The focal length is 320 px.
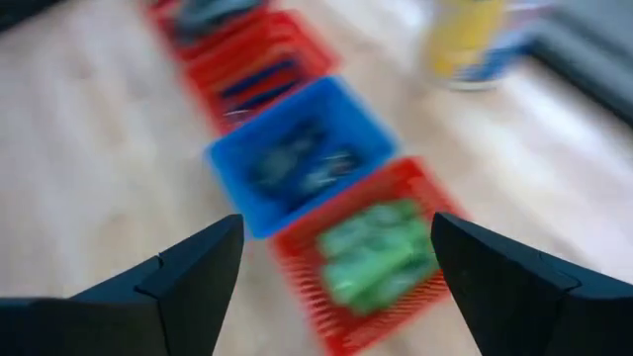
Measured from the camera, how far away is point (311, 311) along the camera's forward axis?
10.27 inches

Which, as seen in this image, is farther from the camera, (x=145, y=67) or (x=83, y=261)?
(x=145, y=67)

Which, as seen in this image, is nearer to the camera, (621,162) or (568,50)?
(621,162)

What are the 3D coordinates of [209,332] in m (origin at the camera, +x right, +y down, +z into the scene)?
(-0.026, 0.039, 0.079)

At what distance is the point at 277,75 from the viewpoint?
41.0 cm

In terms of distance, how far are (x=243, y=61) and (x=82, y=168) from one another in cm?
24.1

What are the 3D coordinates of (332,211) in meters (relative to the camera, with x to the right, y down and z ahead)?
(0.016, 0.032, 0.300)

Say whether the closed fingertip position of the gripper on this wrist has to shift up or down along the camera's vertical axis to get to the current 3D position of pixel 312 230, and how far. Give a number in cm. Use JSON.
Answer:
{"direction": "down", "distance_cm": 3.3}

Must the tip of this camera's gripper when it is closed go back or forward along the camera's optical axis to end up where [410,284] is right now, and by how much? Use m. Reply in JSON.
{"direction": "forward", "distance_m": 0.168}

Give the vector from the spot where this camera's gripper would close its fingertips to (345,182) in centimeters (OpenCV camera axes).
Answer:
(1.7, -1.3, 17.9)

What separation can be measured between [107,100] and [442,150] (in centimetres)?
43.9

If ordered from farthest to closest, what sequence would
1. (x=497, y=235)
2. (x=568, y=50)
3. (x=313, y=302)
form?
(x=568, y=50), (x=313, y=302), (x=497, y=235)

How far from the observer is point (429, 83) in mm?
387

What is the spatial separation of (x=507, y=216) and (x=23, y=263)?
20.54 inches

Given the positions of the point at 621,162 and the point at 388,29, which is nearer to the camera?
the point at 621,162

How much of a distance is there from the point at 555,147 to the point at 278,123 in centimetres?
29.4

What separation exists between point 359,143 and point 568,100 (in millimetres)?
240

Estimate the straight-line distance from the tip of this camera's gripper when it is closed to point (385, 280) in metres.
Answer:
0.186

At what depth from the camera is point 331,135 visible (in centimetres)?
36.9

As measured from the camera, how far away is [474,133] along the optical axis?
1.163 ft

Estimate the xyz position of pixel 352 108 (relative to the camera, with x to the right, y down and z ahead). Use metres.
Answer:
(0.038, -0.069, 0.327)

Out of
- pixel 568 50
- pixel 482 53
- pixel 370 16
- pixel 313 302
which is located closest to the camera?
pixel 313 302

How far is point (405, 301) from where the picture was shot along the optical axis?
0.887 ft

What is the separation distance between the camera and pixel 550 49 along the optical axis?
0.370 metres

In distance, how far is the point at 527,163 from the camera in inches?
13.12

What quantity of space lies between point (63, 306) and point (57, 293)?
400 millimetres

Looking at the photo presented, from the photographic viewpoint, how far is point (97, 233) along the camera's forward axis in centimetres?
35.9
